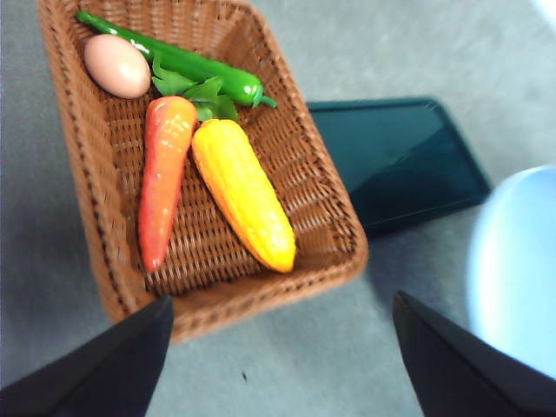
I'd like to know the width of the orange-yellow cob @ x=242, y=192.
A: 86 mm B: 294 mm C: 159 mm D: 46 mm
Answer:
D
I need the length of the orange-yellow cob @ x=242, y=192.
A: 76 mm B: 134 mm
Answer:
B
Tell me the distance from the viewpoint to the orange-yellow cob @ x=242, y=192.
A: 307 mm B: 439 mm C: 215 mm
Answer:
A
